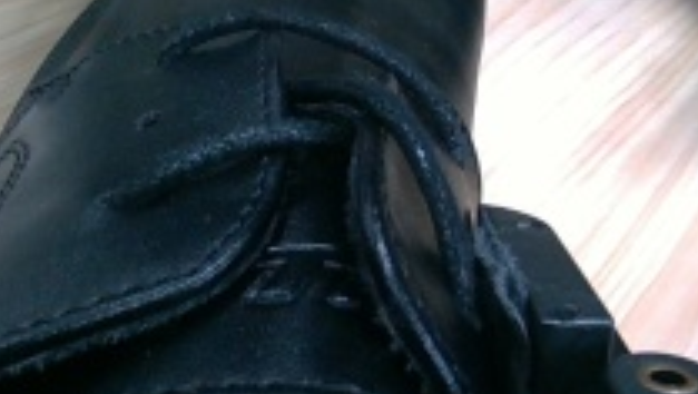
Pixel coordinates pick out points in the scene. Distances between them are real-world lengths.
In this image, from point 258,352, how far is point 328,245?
1.5 cm

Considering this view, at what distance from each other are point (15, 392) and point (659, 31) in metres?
0.296

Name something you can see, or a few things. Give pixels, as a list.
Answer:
- black lace-up shoe (208, 108)

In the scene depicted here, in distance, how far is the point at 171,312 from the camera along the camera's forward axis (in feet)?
0.232

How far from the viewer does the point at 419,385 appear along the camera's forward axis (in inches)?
2.79

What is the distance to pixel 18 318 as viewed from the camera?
0.068 metres

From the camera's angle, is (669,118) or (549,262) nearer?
(549,262)

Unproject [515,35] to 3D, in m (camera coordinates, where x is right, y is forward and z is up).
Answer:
(0.063, 0.278, 0.061)

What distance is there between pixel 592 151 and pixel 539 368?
7.89 inches

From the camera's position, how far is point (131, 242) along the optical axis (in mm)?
75

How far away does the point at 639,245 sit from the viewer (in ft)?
0.812

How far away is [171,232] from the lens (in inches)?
2.99

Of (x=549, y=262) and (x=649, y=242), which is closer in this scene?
(x=549, y=262)

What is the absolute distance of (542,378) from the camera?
76 mm

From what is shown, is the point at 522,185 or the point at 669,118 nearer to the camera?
the point at 522,185

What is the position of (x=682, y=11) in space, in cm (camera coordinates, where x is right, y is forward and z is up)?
(14.2, 31.1, 7.9)

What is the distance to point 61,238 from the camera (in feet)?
0.251
